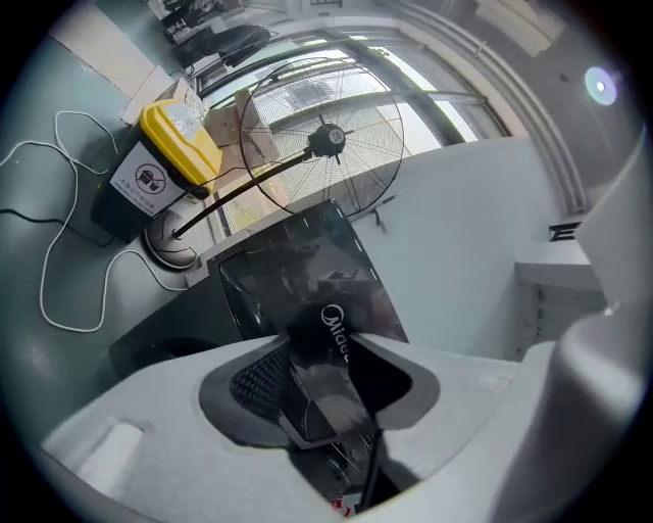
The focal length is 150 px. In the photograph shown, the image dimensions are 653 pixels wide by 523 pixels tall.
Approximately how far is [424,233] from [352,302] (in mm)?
1040

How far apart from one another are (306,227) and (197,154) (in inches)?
24.87

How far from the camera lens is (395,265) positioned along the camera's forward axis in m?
0.906

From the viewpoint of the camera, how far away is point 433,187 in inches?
35.15

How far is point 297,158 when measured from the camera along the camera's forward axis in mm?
683

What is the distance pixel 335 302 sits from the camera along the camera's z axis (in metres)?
0.105

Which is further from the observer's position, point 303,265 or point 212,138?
point 212,138

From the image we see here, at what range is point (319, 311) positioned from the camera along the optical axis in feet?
0.340

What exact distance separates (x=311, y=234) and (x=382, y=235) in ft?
2.906

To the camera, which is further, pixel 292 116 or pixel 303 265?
pixel 292 116

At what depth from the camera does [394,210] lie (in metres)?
0.904

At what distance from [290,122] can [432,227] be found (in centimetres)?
166.1

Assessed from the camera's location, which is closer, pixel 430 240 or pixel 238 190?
pixel 238 190

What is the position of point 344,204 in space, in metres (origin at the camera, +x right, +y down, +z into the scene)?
(0.124, -0.314, 0.877)

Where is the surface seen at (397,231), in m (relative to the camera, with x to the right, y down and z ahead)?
(0.465, -0.167, 0.905)

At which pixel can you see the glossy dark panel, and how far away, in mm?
(321, 306), 104 mm

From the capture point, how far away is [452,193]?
887mm

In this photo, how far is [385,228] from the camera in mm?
907
